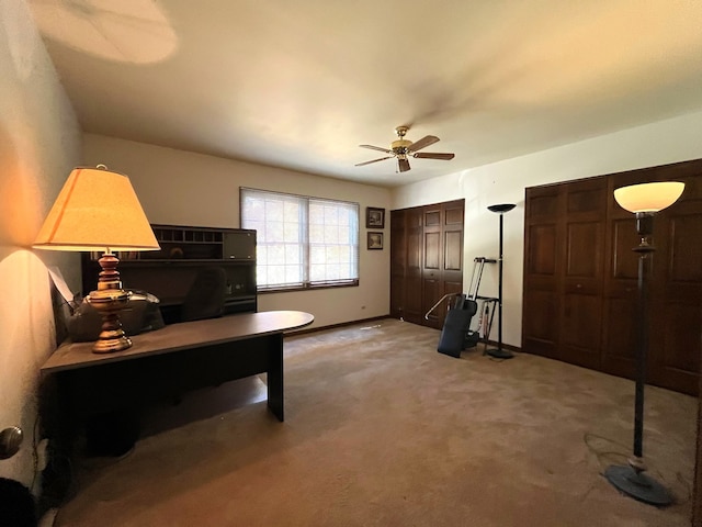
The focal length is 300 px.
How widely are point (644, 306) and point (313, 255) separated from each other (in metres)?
4.01

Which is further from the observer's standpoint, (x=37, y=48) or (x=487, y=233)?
(x=487, y=233)

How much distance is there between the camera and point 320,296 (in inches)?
199

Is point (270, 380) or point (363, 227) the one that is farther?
point (363, 227)

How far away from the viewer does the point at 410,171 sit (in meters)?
4.69

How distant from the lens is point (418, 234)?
17.9ft

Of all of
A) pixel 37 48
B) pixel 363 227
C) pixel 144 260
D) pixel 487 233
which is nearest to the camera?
pixel 37 48

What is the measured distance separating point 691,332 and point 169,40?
477 centimetres

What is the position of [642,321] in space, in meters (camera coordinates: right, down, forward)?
(1.64, 0.33, 1.69)

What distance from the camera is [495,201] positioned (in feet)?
13.9

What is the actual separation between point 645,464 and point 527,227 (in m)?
2.70

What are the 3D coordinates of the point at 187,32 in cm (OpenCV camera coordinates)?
(-96, -136, 176)

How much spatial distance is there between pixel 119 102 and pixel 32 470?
268 centimetres

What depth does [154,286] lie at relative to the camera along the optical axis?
3.23 m

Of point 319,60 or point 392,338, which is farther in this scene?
point 392,338

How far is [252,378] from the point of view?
3242 mm

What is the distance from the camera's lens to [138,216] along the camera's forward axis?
1565 millimetres

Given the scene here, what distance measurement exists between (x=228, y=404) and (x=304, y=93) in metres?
2.71

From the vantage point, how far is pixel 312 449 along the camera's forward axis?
6.62ft

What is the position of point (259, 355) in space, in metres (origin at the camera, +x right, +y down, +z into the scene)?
(-0.75, 0.75, 2.44)

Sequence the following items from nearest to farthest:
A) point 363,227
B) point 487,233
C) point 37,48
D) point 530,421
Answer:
1. point 37,48
2. point 530,421
3. point 487,233
4. point 363,227

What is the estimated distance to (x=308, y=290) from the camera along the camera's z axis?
16.1ft

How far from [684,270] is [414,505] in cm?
325
